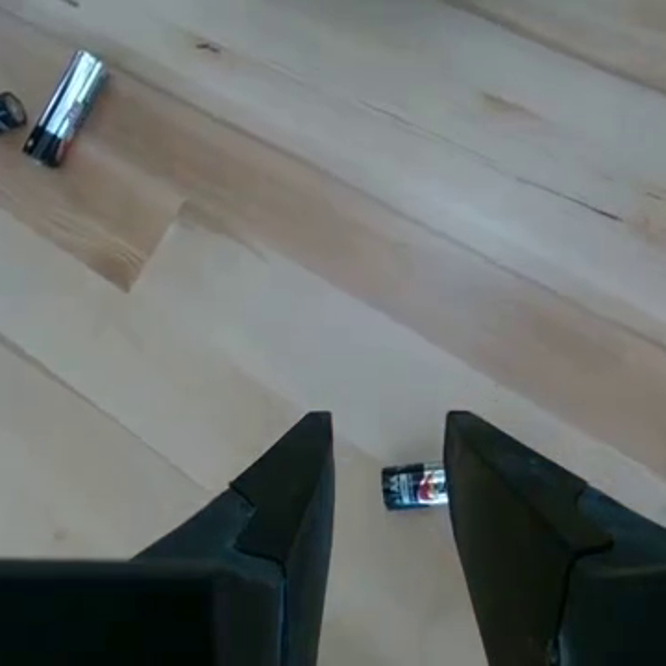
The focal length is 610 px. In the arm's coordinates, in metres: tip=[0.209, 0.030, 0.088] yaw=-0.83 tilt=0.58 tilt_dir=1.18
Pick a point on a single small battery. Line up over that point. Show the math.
Single small battery: at (413, 485)
Going straight down, the gripper lands at: (439, 440)
Gap right in the image: about -0.008 m
Gap up in the image: about -0.015 m
Image right, in the arm's axes = (cos(yaw), sin(yaw)) = (cos(-0.83), sin(-0.83)) = (0.675, -0.738)
Image up, in the arm's axes = (-sin(yaw), cos(yaw)) = (0.738, 0.675)
Move = gap right * image right + gap up * image up = -0.008 * (0.675, -0.738) + (-0.015) * (0.738, 0.675) = (-0.016, -0.004) m
Target = tip + move = (0.209, 0.030) + (-0.016, -0.004) = (0.193, 0.026) m
Distance to move = sqrt((-0.016)^2 + (-0.004)^2) = 0.016 m
Lined up to begin with (within 0.02 m)? 0.016 < 0.02, so yes
